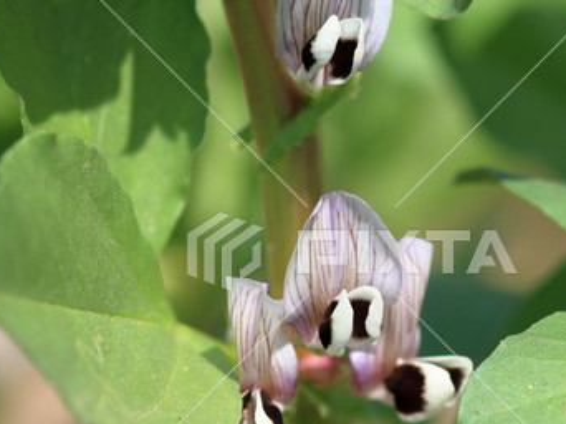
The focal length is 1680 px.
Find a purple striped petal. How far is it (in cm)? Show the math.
Pixel: (338, 262)
Edges: (295, 328), (371, 209)
Apparent size = √((371 - 295)² + (328 - 209)²) = 141 px
Physical size ≈ 2.1 cm
Depth = focal length × physical size / apparent size = 1680 × 2.1 / 141 = 25.0 cm
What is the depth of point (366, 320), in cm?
25.2
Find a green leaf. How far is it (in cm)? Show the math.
Pixel: (306, 120)
Edges: (263, 159), (359, 77)
Apparent size = √((359 - 263)² + (159 - 77)²) = 126 px
Physical size ≈ 1.9 cm
Depth = focal length × physical size / apparent size = 1680 × 1.9 / 126 = 25.3 cm
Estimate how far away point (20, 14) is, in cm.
26.3
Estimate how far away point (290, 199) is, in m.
0.269
